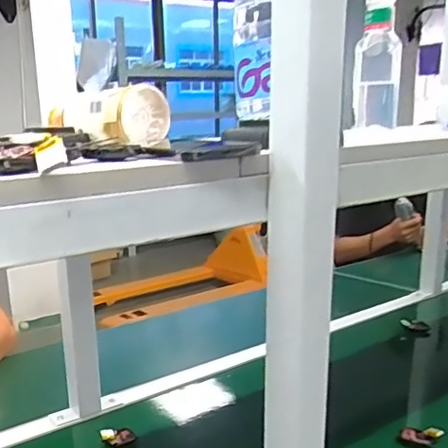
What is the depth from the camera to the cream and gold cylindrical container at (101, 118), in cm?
66.0
